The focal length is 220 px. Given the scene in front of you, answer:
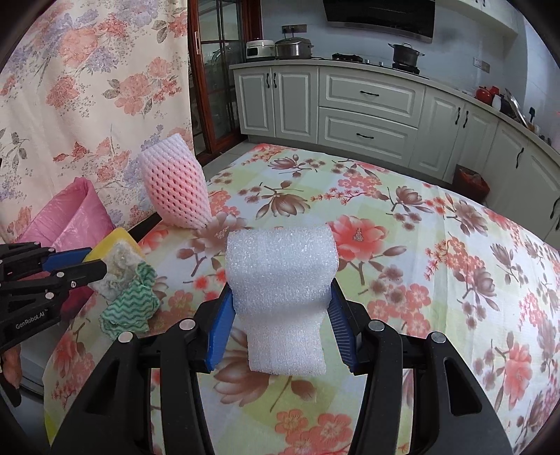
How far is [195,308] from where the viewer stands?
0.189 metres

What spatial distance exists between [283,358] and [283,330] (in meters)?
0.022

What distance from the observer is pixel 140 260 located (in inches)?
6.50

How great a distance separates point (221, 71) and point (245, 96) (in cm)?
45.7

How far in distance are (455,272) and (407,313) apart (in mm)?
93

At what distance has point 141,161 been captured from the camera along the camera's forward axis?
20.0 centimetres

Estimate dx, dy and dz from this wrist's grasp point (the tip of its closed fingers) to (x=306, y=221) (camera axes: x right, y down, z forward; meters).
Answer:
(0.029, -0.049, 0.135)

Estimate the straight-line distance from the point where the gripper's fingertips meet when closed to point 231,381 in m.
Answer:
0.095

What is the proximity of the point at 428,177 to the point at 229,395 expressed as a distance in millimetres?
1706

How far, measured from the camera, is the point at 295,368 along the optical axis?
4.92 inches

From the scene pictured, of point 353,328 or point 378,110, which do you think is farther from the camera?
point 378,110

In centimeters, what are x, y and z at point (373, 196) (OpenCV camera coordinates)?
(13.6, -5.1, 29.4)

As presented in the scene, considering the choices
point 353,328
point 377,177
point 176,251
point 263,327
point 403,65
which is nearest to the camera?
point 353,328

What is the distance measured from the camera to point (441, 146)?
1094 millimetres

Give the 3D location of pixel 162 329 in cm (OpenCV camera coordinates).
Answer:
(-11.6, 9.6, 17.3)

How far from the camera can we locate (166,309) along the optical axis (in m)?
0.187

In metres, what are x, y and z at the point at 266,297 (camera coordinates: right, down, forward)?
(-0.008, 0.033, 0.105)

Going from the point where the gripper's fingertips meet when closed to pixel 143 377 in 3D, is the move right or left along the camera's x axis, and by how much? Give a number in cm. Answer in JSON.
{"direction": "left", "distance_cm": 5.1}

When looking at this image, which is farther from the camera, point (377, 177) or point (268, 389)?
point (377, 177)

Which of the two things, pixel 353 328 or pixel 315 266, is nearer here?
pixel 353 328

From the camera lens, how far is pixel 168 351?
0.187 feet

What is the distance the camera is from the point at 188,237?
258 mm

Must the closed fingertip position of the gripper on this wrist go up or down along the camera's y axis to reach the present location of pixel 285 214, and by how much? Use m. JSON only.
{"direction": "up", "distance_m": 0.058}

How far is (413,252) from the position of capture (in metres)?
0.219

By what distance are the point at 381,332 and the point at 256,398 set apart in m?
0.125

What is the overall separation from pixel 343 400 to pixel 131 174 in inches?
24.15

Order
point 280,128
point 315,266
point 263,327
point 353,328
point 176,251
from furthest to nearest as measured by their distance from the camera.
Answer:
point 280,128, point 176,251, point 263,327, point 315,266, point 353,328
